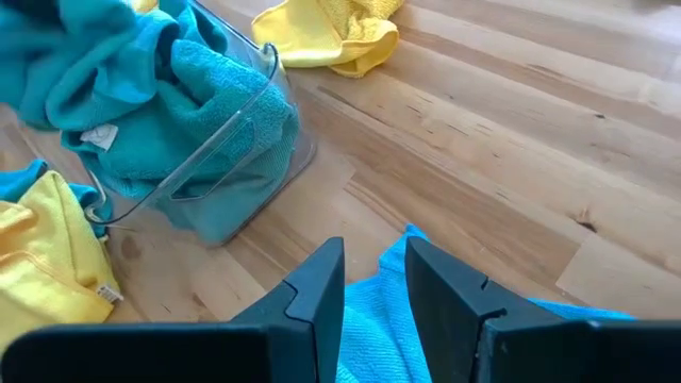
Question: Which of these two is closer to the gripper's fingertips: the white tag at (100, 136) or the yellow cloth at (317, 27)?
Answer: The white tag.

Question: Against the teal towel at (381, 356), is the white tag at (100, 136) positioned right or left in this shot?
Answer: Left.

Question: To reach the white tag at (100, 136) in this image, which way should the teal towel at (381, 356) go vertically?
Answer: Up.

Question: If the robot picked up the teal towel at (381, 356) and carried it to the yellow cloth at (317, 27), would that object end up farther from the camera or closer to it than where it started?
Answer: Farther.

